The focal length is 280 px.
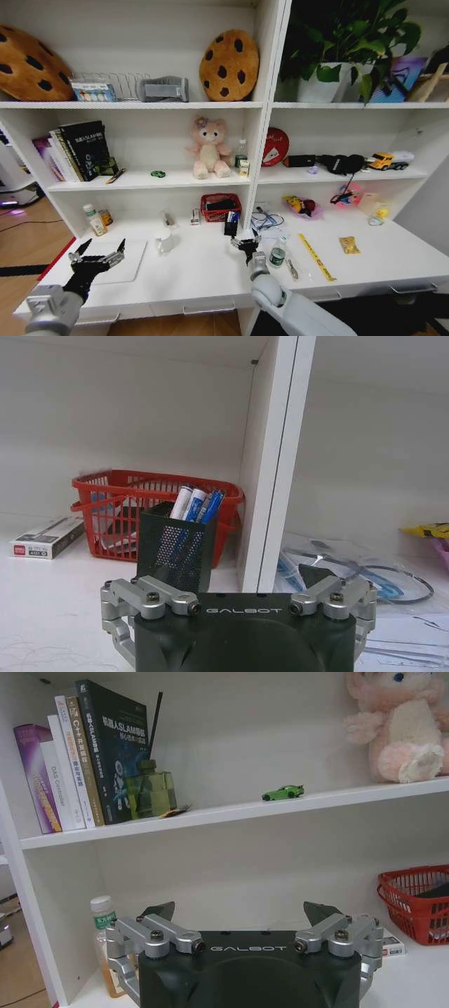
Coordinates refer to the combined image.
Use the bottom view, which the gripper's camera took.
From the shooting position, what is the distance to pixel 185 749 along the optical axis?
0.675 m

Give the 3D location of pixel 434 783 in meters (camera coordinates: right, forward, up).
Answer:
(0.334, 0.437, 0.097)

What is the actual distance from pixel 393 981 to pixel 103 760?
0.670 metres

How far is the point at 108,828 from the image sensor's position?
1.561 ft

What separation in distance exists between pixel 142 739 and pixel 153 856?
11.53 inches

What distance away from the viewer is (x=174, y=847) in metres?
0.725

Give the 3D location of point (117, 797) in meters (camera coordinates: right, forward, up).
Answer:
(-0.213, 0.537, 0.090)

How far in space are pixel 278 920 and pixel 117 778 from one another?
536 mm

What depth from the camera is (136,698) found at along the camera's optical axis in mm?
656

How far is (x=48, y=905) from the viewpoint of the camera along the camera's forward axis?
53.7 centimetres

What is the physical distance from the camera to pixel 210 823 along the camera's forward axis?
70.8 cm

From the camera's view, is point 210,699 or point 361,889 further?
point 361,889

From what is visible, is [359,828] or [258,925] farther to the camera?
[258,925]

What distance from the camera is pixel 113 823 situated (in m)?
0.529

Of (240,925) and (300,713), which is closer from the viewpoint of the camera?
(300,713)

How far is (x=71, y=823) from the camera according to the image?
53.7cm

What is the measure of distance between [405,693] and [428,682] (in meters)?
0.041
